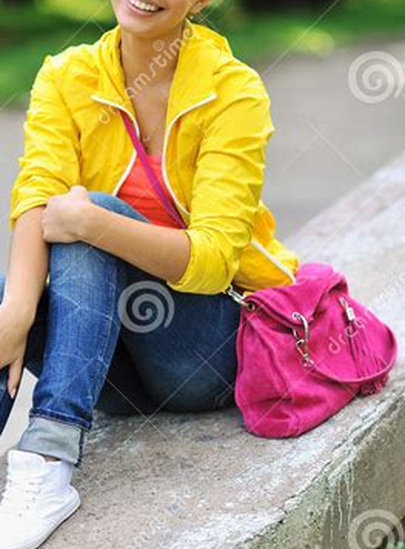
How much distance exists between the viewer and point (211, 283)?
267 cm

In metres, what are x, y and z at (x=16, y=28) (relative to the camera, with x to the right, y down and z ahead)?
(-2.14, -2.83, 14.75)

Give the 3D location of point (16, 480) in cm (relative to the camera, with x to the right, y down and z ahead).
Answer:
(-35, 39, 246)

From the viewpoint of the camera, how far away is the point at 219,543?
236cm

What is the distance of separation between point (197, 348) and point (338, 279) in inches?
13.9

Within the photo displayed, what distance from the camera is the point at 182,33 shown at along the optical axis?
2.84 meters

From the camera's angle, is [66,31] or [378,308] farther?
[66,31]

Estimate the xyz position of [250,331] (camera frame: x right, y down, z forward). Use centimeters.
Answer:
(10, 12, 277)

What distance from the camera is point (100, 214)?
2.54 meters

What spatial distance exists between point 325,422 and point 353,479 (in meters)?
0.16

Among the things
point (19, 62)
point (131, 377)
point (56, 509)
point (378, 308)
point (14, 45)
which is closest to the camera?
point (56, 509)

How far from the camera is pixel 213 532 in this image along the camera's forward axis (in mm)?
2401

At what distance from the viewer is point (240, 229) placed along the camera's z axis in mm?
2691

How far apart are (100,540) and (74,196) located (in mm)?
667

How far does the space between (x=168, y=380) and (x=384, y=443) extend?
489mm

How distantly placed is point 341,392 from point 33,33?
12.1m

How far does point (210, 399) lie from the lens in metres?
2.90

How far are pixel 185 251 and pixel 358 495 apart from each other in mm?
642

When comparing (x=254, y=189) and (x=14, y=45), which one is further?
(x=14, y=45)

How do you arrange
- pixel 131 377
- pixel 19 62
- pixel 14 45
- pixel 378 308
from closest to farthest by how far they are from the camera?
1. pixel 131 377
2. pixel 378 308
3. pixel 19 62
4. pixel 14 45

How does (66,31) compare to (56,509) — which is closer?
(56,509)

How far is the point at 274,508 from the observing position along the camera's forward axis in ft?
8.12

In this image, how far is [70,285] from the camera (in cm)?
254
